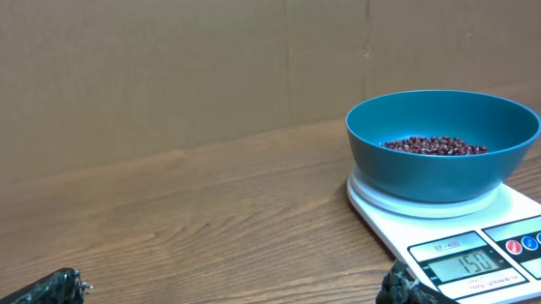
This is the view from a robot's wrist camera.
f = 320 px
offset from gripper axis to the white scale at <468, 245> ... Right by 20.6 cm, down by 10.5 cm.
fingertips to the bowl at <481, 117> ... 38.3 cm.
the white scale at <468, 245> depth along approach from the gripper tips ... 15.0 cm.
